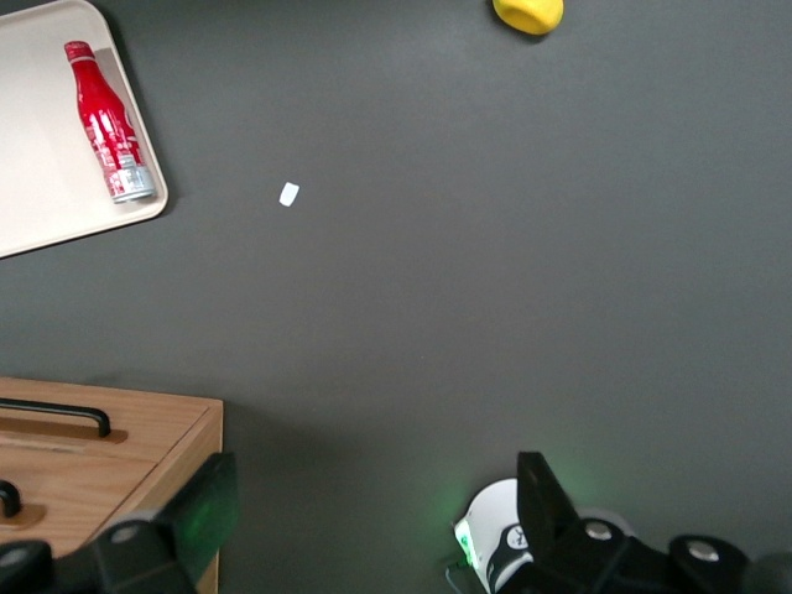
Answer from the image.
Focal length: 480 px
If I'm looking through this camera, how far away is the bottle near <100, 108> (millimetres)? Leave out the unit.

580

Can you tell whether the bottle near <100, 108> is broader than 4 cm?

yes

